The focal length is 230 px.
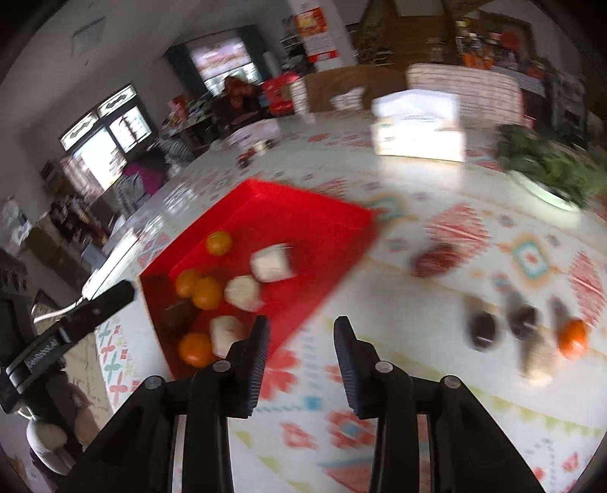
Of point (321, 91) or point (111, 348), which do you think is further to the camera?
point (321, 91)

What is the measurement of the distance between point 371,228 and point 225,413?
0.190 meters

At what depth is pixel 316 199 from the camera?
256 millimetres

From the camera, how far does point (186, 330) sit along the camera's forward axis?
0.732 ft

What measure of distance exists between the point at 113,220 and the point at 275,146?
15.027 feet

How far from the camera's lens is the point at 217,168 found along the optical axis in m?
0.568

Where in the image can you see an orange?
[573, 337]

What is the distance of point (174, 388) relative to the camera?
0.210 feet

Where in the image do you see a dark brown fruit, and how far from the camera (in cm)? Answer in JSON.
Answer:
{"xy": [178, 313], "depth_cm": 21.4}

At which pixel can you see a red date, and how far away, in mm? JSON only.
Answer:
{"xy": [434, 258], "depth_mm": 165}

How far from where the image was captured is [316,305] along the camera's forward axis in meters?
0.191

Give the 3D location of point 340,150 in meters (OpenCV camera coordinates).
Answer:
(0.075, -0.205, 0.389)

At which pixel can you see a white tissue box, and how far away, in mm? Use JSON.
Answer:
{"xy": [417, 127], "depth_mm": 263}

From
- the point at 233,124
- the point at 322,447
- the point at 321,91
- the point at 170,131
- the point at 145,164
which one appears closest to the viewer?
the point at 322,447

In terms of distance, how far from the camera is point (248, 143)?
626 millimetres

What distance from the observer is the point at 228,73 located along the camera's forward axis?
400.1 centimetres

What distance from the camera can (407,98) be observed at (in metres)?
0.258

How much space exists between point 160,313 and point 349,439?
0.238 metres

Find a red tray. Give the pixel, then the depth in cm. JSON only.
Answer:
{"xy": [323, 212], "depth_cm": 26.6}

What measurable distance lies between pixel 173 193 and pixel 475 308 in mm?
704

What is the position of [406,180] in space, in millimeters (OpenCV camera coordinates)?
(143, -110, 276)

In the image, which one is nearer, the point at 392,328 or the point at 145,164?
the point at 392,328
